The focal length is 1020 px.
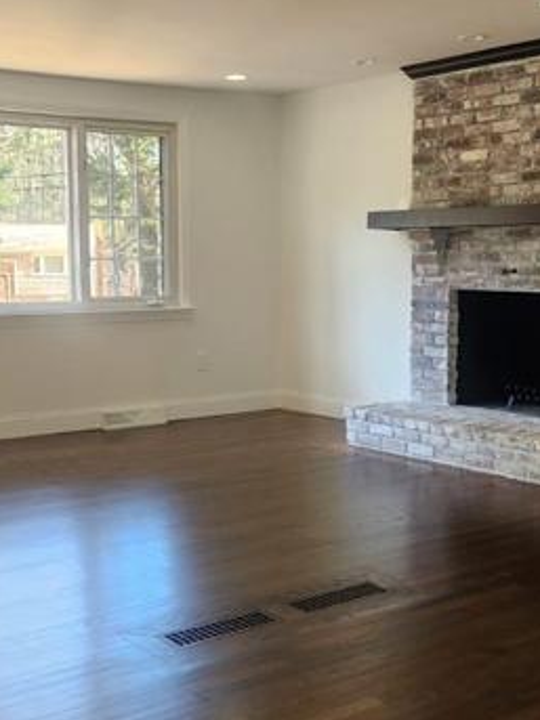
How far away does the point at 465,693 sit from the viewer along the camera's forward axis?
2.89m

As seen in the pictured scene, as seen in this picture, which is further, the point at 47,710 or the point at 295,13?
the point at 295,13

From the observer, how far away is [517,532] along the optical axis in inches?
180

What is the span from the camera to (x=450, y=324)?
6.73m

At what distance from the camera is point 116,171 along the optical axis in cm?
744

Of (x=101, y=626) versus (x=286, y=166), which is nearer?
(x=101, y=626)

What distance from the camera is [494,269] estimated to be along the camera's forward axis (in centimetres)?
642

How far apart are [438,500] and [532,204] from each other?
1.89 m

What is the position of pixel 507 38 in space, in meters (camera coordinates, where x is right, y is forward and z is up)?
(1.36, 5.90, 1.84)

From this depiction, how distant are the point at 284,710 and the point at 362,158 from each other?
5.25 m

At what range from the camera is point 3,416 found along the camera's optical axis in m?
6.98

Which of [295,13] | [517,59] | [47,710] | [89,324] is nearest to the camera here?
[47,710]

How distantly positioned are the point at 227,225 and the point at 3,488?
3.15 metres

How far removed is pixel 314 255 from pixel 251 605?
15.1ft

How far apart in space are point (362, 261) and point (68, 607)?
4.40 meters

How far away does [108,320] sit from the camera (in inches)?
290

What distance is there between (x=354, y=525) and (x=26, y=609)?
5.44 ft

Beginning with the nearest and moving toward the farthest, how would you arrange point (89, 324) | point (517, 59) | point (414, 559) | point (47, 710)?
point (47, 710) < point (414, 559) < point (517, 59) < point (89, 324)

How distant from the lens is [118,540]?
4483 millimetres

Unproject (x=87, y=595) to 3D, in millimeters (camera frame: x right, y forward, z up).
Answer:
(-677, 3768, -873)

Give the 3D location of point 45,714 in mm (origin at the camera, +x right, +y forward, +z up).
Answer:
(-615, 2778, -974)

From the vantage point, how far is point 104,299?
7408mm

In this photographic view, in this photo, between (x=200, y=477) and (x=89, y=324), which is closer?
(x=200, y=477)
